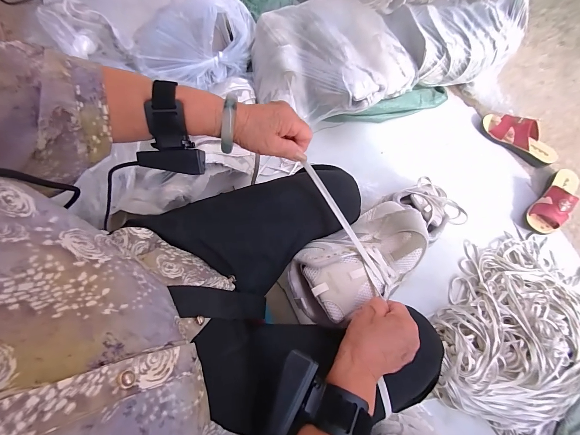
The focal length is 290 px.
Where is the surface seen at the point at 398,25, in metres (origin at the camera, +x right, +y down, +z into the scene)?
(0.353, -0.624, 0.926)

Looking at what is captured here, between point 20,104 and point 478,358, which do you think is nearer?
point 20,104

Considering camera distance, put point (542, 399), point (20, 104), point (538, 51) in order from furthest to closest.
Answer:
point (538, 51) > point (542, 399) > point (20, 104)

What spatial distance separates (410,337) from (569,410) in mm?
704

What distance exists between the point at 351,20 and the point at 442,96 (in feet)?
1.278

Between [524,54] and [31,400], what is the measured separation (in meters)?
1.468

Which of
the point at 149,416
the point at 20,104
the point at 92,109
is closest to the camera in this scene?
the point at 149,416

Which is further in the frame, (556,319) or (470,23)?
(470,23)

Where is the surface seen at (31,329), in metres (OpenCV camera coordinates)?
(-0.139, 0.060, 0.154)

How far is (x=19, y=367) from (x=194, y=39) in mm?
826

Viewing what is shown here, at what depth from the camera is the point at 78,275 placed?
185mm

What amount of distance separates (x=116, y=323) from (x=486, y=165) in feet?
3.445

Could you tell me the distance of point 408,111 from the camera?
92.0cm

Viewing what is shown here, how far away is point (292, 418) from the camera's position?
0.255 m

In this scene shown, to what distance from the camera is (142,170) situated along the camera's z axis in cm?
72.6

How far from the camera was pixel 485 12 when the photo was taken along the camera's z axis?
824mm

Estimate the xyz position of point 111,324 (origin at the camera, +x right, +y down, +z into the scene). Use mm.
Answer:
(-114, 68, 182)

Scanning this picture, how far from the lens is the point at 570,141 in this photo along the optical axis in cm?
91.9

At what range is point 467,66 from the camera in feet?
2.774

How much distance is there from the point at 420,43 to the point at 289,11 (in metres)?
0.445

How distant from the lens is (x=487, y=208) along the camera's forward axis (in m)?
0.856

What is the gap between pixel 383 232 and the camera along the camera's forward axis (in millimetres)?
404

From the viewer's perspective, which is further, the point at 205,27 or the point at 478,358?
the point at 205,27
